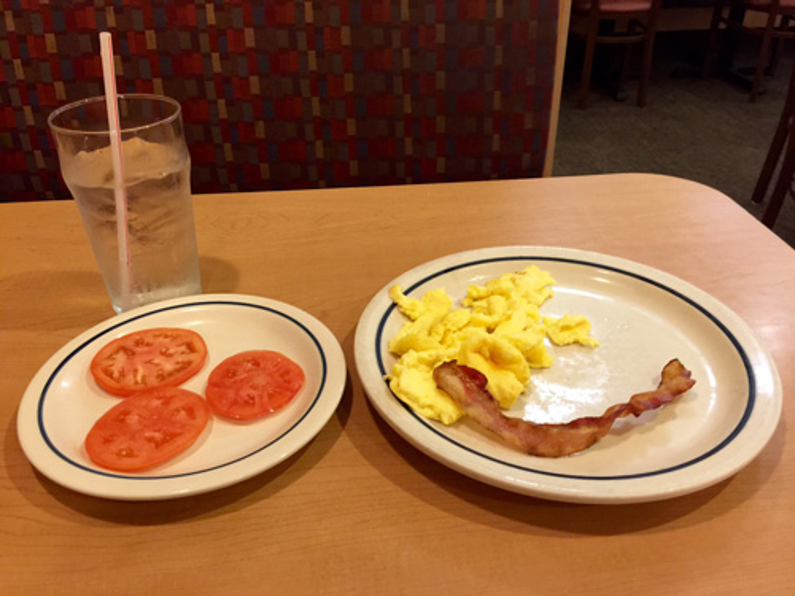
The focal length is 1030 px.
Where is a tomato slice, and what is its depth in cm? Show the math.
Location: (147, 429)
Edges: (88, 453), (207, 406)
Apparent size = √((207 - 88)² + (453 - 406)²) = 128 px
Physical size ≈ 7.8 cm
Distance from the camera = focal length × physical size / apparent size = 1030 × 7.8 / 128 = 62.8 cm
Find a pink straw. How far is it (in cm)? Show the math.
Location: (116, 169)
Edges: (104, 32), (126, 309)
Apparent size = √((126 - 104)² + (309 - 32)²) = 278 px
Physical size ≈ 17.8 cm
Distance from the camera = focal length × physical size / apparent size = 1030 × 17.8 / 278 = 65.9 cm
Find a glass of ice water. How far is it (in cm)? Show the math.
Location: (143, 194)
Edges: (104, 97), (162, 299)
Apparent size = √((162 - 104)² + (299 - 97)²) = 210 px
Physical size ≈ 15.0 cm
Distance from the camera = focal length × physical size / apparent size = 1030 × 15.0 / 210 = 73.6 cm
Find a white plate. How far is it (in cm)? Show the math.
Location: (600, 380)
Edges: (355, 345), (778, 406)
Apparent size = √((778 - 355)² + (406 - 345)²) = 427 px
Physical size ≈ 27.5 cm
Distance from the camera = focal length × physical size / apparent size = 1030 × 27.5 / 427 = 66.3 cm
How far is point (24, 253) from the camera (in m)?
0.838
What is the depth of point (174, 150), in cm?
72.2
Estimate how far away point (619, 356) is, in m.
0.697
